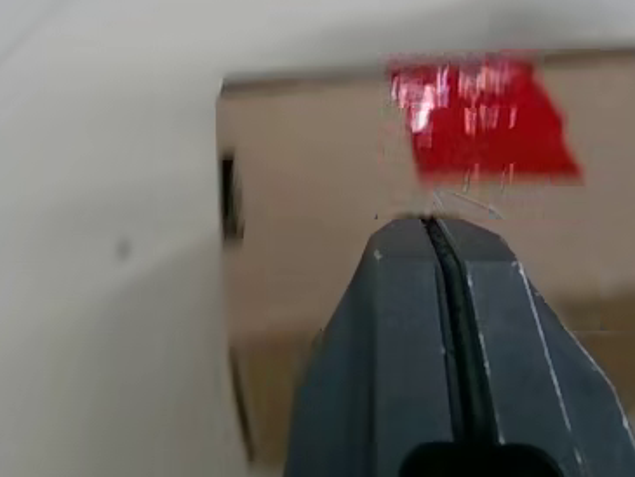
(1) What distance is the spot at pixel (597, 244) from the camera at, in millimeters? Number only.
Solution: 147
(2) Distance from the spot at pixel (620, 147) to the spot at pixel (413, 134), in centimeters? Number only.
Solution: 5.4
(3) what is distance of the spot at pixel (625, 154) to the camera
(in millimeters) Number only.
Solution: 169
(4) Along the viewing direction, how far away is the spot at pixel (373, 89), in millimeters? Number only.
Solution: 198
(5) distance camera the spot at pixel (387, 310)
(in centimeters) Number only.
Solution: 6.7
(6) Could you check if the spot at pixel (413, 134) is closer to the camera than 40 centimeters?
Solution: Yes
